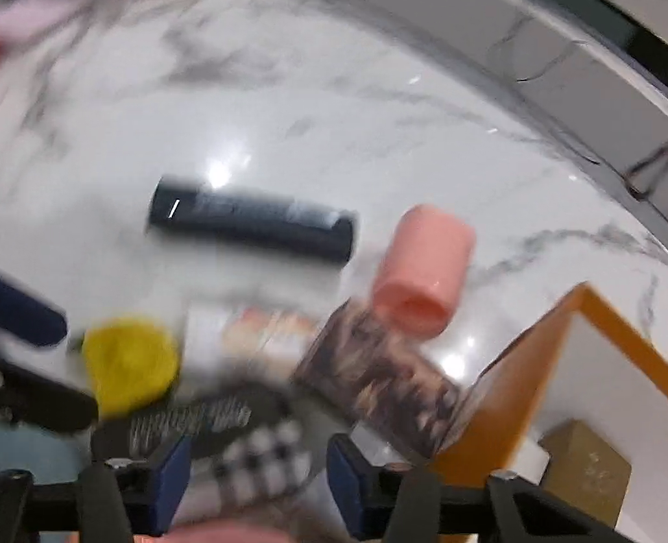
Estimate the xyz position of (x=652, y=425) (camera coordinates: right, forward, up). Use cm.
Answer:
(18.8, 22.6, -8.0)

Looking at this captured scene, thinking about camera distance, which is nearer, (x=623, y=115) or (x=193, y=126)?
(x=193, y=126)

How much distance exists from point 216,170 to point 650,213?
5.217ft

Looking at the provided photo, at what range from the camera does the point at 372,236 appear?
369 mm

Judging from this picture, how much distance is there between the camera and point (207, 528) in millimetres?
202

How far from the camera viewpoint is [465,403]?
27.8 cm

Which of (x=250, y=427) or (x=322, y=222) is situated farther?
(x=322, y=222)

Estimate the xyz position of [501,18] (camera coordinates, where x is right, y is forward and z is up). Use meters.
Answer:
(0.608, 1.471, 0.888)

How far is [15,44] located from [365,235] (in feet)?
1.454

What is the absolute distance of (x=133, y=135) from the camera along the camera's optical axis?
377mm

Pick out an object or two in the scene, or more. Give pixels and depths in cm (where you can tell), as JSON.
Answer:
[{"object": "orange box", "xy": [496, 410]}, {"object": "pink cylinder", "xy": [423, 268], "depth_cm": 28.9}, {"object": "small brown box", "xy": [585, 470], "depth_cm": 24.1}, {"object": "picture card", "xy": [384, 384], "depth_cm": 25.8}, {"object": "dark blue tube", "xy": [251, 219], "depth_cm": 30.7}]

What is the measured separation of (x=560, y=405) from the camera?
10.47 inches

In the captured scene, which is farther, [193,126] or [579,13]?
[579,13]

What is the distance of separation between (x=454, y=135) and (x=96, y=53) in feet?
1.287

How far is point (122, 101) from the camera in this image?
40.3 centimetres

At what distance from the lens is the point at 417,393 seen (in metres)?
0.265

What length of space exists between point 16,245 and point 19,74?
25.3 centimetres

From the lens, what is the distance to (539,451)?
255 mm
